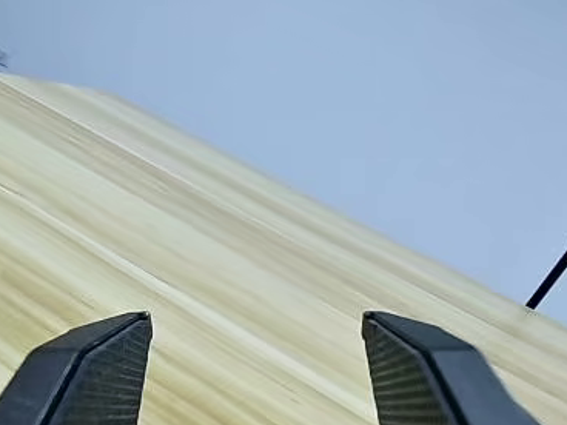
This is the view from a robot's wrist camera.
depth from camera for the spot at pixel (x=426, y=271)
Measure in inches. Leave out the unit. 27.0
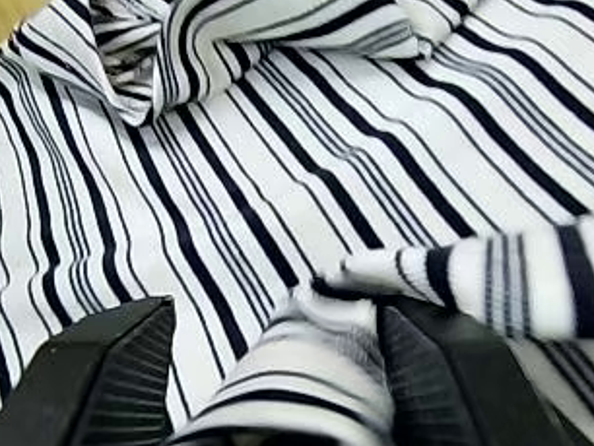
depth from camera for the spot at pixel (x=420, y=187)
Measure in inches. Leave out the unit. 5.3
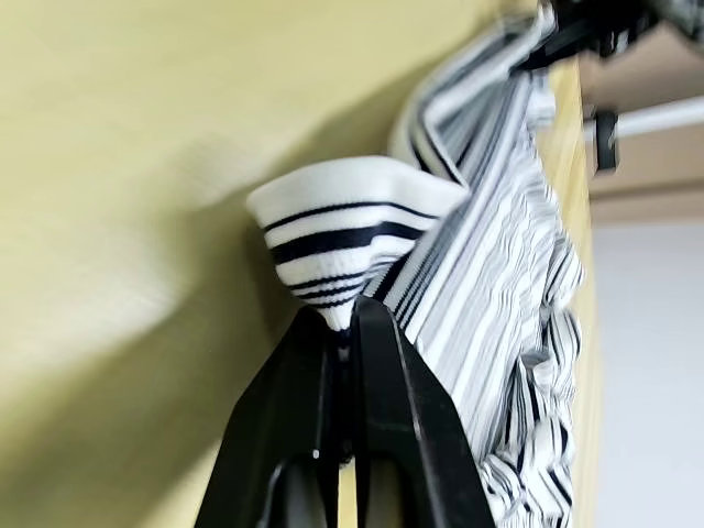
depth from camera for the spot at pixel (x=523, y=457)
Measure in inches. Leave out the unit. 8.1
